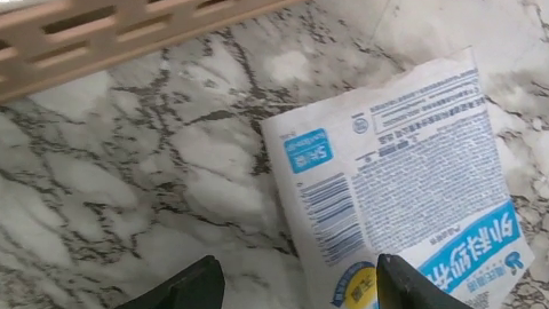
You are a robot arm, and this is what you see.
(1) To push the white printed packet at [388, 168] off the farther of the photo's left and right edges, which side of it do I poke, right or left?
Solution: right
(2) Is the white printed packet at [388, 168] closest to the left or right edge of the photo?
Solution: right
